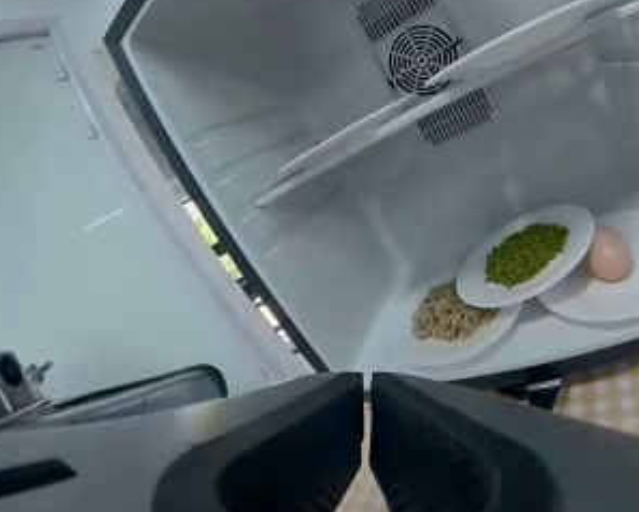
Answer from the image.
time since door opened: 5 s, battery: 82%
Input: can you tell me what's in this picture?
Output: a gripper is in front of an open fridge-like compartment with a few plates of food inside, next to a checkered cloth.
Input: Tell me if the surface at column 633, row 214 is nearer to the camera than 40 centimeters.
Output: yes
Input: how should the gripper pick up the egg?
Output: close on it slowly and gently so the shell doesn't crack.
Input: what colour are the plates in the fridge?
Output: white
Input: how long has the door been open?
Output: 5 seconds
